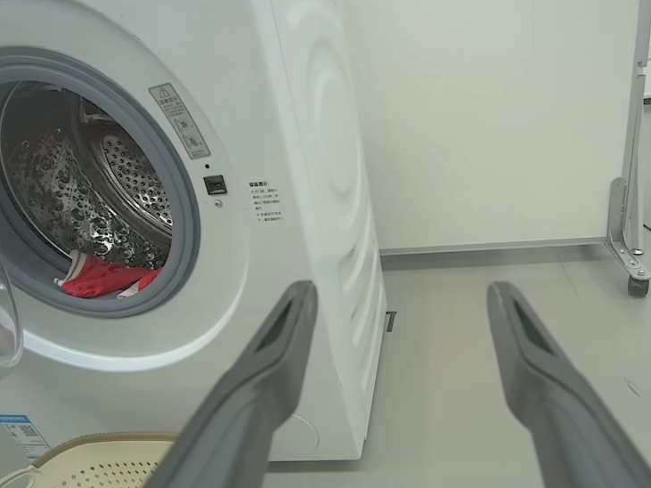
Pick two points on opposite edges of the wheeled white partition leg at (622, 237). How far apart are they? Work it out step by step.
Real span ≈ 25.9 cm
Edge pixels: (610, 189), (637, 296)
Span in the image = √((637 - 610)² + (296 - 189)²) = 110 px
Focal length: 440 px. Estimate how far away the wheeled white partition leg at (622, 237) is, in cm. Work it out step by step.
Distance from the camera = focal length · real span / span in the image = 440 · 25.9 / 110 = 103.6 cm
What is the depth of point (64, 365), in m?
0.589
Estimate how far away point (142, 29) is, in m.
0.385
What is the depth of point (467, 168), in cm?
101.4
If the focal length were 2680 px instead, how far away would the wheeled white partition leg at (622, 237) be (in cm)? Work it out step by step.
Distance from the camera = focal length · real span / span in the image = 2680 · 25.9 / 110 = 631.0 cm
